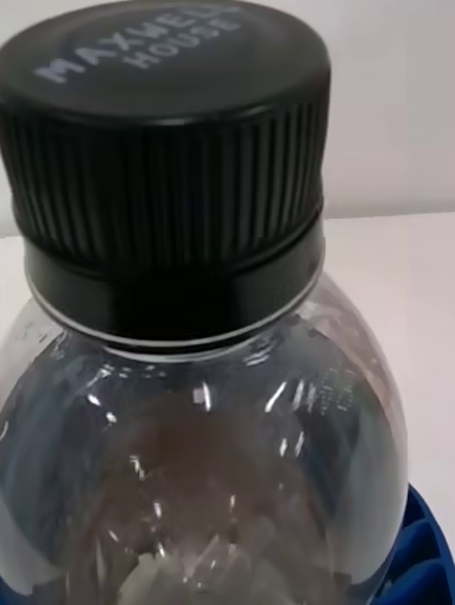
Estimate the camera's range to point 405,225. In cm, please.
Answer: The camera is 35.6 centimeters from point 405,225.
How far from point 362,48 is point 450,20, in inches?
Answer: Approximately 1.8 inches.
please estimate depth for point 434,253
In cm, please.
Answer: Maybe 33.4 centimeters.
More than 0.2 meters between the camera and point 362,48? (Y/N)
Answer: Y.
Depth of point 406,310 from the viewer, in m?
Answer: Approximately 0.298 meters.
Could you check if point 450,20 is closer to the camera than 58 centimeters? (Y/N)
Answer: Y.
